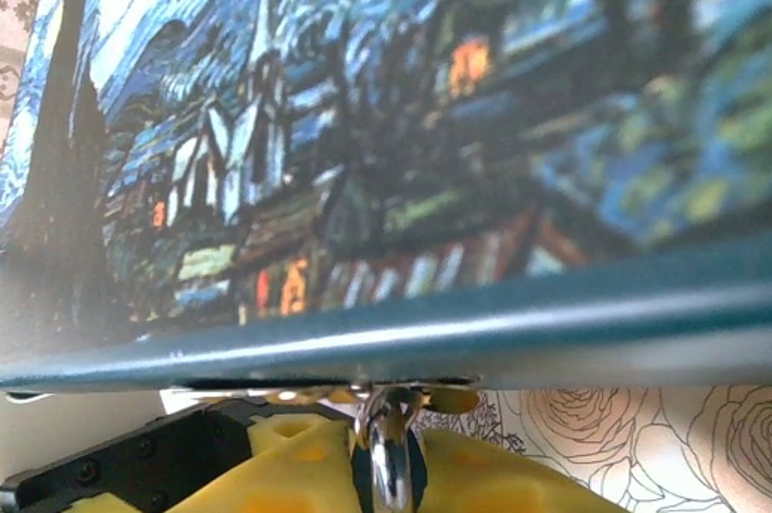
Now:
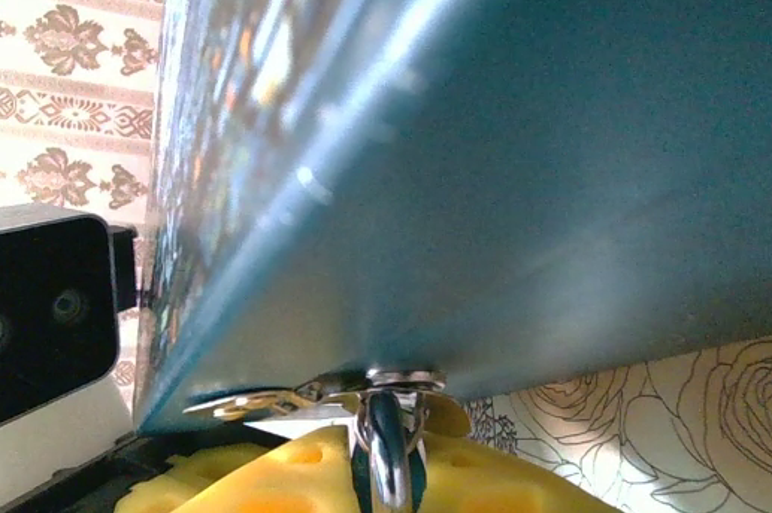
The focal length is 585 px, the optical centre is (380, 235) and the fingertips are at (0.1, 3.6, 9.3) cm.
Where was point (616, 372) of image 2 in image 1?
[631, 400]
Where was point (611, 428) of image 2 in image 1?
[622, 451]
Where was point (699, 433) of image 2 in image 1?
[706, 459]
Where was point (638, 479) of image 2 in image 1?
[645, 497]
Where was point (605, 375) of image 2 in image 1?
[619, 401]
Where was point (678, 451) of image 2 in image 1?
[685, 473]
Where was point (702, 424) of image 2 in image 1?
[710, 452]
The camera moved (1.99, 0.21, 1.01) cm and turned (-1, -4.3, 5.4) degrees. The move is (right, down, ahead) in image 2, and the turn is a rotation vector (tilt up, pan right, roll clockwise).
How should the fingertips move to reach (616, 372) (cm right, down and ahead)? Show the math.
Same point in image 1: (631, 400)
Lens distortion: small
With the camera's turn undone = (631, 400) rotated by (1, 4.3, -5.4) degrees = (698, 368)
Parallax in x = 698 - 616 = 82 px
Pixels from centre = 698 - 380 = 318 px
Depth = (focal length * move right - pixels from centre * move ahead) / parallax = (585 * 1.99 - 318 * 1.01) / 82 = (1164.15 - 321.18) / 82 = 842.97 / 82 = 10.3 cm
Right of the camera = (x - centre x) * depth / focal length = (616 - 380) * 10.3 / 585 = 4.2 cm
Down from the camera = (y - centre y) * depth / focal length = (372 - 235) * 10.3 / 585 = 2.4 cm
From the fingertips = (right, down, depth) - fingertips = (4.2, 2.4, 10.3) - (0.1, 3.6, 9.3) = (4.1, -1.2, 1.0) cm
Between the fingers? maybe
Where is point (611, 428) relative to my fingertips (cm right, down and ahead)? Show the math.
Same point in image 1: (622, 451)
Lens distortion: small
With the camera's turn undone = (622, 451) rotated by (1, 4.3, -5.4) degrees = (693, 421)
Parallax in x = 693 - 611 = 82 px
Pixels from centre = 693 - 380 = 313 px
Depth = (focal length * move right - pixels from centre * move ahead) / parallax = (585 * 1.99 - 313 * 1.01) / 82 = (1164.15 - 316.13) / 82 = 848.02 / 82 = 10.3 cm
Right of the camera = (x - centre x) * depth / focal length = (611 - 380) * 10.3 / 585 = 4.1 cm
Down from the camera = (y - centre y) * depth / focal length = (428 - 235) * 10.3 / 585 = 3.4 cm
From the fingertips = (right, down, depth) - fingertips = (4.1, 3.4, 10.3) - (0.1, 3.6, 9.3) = (4.0, -0.2, 1.0) cm
Between the fingers? maybe
